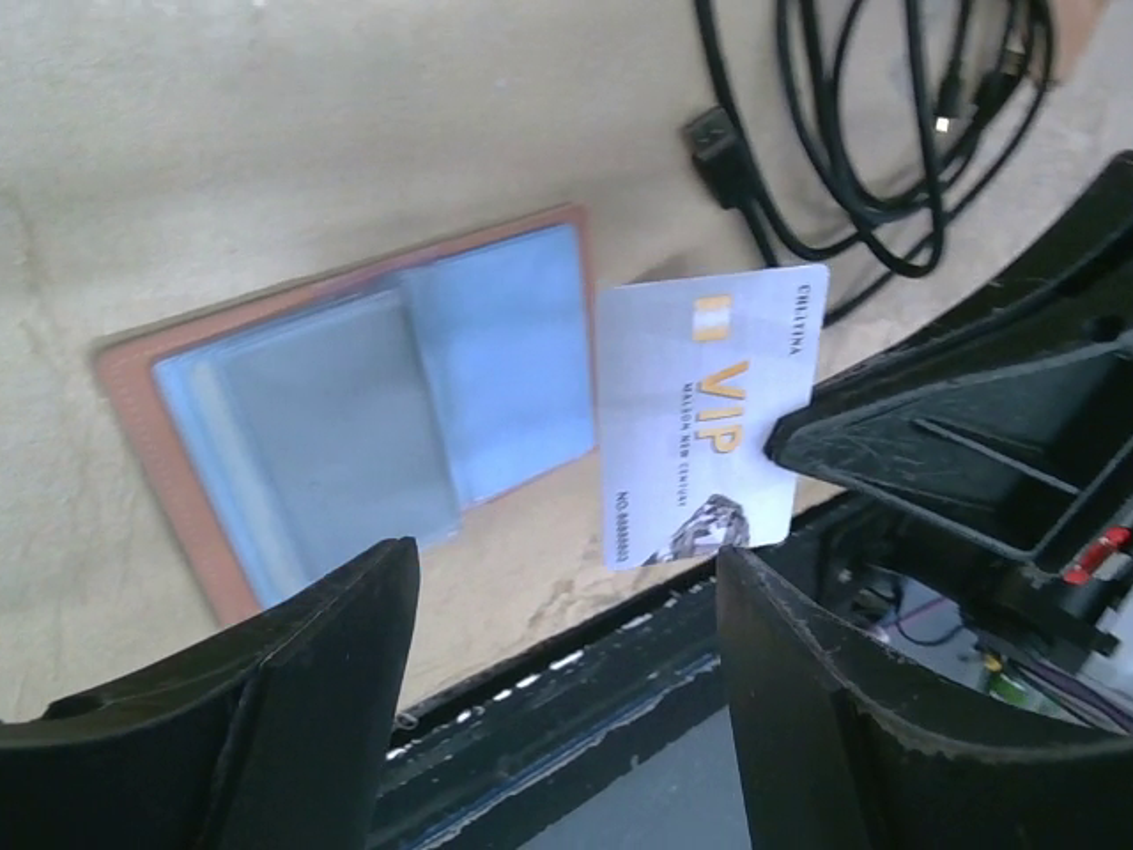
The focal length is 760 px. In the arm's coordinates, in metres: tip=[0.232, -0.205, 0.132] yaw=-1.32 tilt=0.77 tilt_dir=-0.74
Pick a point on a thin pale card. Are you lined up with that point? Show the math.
Thin pale card: at (705, 337)
Where the gripper would land, going straight down: (330, 376)
Error right in the image ≈ 0.051 m
Error up in the image ≈ 0.030 m
Image right, in the arm's axes = (cos(yaw), sin(yaw)) = (cos(-1.32), sin(-1.32)) = (0.248, -0.969)
Image up, in the arm's axes = (-sin(yaw), cos(yaw)) = (0.969, 0.248)
Move = error right * image right + error up * image up = 0.051 * (0.248, -0.969) + 0.030 * (0.969, 0.248) = (0.042, -0.042) m
Goal = tip + move = (0.232, -0.205) + (0.042, -0.042) = (0.274, -0.247) m
Length of the move = sqrt(0.042^2 + (-0.042)^2) = 0.059 m
Lined up (within 0.02 m)? 0.059 >= 0.02, so no
